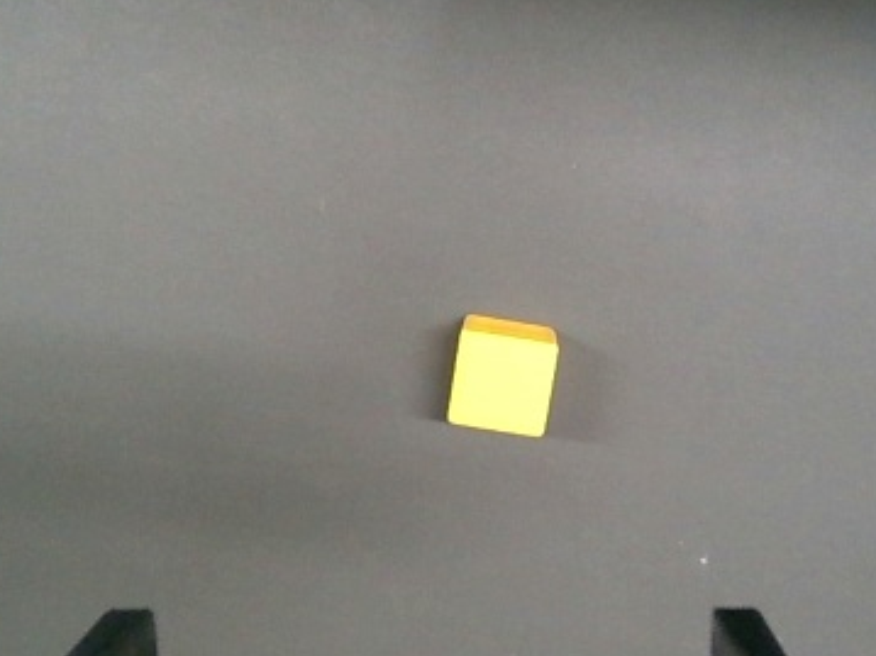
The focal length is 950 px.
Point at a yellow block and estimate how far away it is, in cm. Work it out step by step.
Pixel: (506, 359)
Opposite edges: (495, 431), (512, 322)
Size in pixels = sqrt((512 - 495)**2 + (431 - 322)**2) = 110 px
Real size ~ 5.7 cm
Depth = focal length * real size / size in pixels = 950 * 5.7 / 110 = 49.2 cm
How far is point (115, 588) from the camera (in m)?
0.557
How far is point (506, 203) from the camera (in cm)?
51.8
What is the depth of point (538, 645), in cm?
55.6
